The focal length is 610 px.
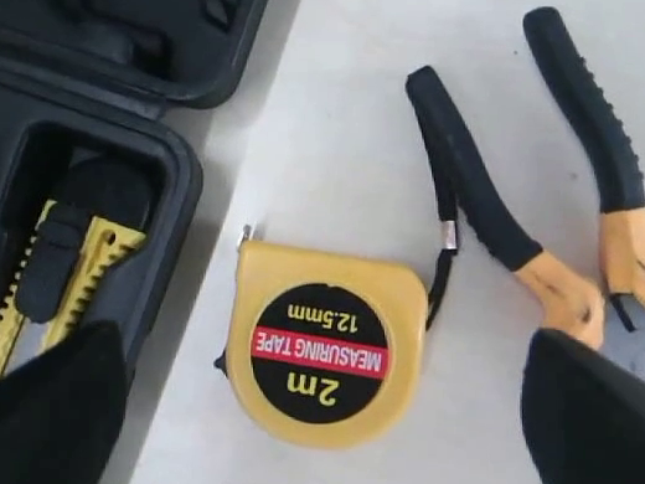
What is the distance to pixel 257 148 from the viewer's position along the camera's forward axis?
8.04 inches

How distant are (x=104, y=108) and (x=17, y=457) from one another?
0.119m

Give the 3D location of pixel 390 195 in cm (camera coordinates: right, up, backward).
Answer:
(2.2, 1.5, -20.2)

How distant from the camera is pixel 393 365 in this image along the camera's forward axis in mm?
181

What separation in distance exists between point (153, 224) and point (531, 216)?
120mm

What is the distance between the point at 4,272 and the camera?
185mm

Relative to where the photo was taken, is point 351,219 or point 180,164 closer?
point 180,164

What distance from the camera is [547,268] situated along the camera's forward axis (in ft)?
0.599

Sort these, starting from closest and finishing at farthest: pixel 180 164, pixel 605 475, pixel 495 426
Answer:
pixel 605 475
pixel 180 164
pixel 495 426

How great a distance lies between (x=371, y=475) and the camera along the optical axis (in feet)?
0.661

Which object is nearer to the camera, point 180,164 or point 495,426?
point 180,164

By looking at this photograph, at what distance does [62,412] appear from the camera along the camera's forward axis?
0.310ft

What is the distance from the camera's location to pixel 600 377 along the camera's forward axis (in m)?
0.098

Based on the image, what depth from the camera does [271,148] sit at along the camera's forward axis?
0.204 meters

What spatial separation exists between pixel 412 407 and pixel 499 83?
0.359 feet

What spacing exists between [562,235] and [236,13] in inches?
4.91

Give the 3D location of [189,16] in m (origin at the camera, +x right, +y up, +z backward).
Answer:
(-0.044, 0.074, -0.199)

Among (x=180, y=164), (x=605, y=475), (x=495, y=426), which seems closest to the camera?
(x=605, y=475)

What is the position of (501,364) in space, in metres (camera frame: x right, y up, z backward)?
(0.057, -0.039, -0.200)

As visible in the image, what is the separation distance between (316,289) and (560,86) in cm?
9.8

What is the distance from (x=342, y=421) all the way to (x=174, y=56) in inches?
4.99

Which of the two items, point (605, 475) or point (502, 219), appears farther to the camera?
point (502, 219)

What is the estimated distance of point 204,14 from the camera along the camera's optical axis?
19.8 cm
